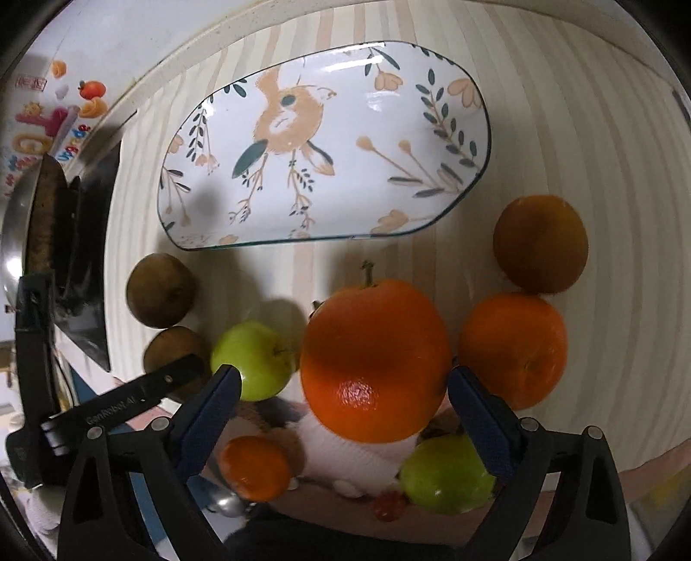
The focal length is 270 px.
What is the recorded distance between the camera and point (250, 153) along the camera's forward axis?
18.5 cm

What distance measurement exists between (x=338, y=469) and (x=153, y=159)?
0.396 m

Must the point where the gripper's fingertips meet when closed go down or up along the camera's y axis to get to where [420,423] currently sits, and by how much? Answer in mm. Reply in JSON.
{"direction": "down", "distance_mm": 26}

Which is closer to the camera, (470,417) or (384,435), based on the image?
(470,417)

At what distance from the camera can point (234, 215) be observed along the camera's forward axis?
18.9 cm

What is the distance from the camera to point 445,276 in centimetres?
15.4

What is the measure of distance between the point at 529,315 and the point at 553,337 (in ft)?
0.056

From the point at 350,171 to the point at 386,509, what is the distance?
24.3 cm

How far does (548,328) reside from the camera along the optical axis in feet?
0.317

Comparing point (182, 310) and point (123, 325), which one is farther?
point (123, 325)

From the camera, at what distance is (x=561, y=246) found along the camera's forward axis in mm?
90

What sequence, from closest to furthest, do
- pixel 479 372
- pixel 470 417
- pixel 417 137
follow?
1. pixel 470 417
2. pixel 479 372
3. pixel 417 137

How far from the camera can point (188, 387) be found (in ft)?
0.563

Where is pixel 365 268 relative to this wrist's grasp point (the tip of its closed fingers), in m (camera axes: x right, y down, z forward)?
(0.012, -0.051, 0.036)

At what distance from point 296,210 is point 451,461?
182mm

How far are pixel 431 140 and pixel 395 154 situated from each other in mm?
25

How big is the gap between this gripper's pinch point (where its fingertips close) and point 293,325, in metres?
0.070

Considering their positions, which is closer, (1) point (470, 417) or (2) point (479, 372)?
(1) point (470, 417)

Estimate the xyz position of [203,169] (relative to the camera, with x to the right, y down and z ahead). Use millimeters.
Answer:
(-129, -112, 201)

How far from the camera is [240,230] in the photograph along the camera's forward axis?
0.578 feet

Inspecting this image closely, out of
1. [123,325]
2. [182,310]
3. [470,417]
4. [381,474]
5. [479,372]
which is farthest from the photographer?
[123,325]

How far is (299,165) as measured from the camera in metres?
0.172

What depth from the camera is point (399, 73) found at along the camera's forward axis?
0.140 meters

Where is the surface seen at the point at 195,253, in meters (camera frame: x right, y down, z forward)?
(-0.136, -0.035, 0.216)

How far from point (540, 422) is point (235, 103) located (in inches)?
14.02

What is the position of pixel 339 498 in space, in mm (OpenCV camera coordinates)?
(-4, 179, 182)

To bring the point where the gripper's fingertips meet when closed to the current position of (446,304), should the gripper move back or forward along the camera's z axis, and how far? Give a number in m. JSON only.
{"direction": "forward", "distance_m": 0.025}
